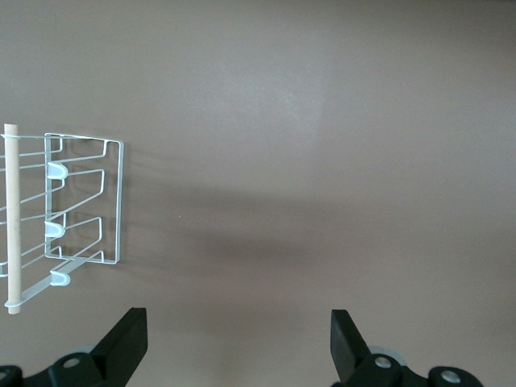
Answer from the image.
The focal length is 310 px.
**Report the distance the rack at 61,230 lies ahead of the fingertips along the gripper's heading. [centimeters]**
25.2 cm

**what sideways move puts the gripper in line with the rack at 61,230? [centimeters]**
left: 25.7 cm

